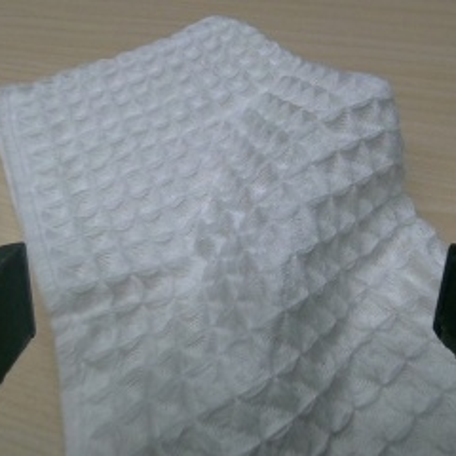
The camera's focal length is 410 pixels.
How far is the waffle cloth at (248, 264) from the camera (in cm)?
13.9
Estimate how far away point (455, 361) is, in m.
0.117
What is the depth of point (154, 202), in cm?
16.1
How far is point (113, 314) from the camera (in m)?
0.131
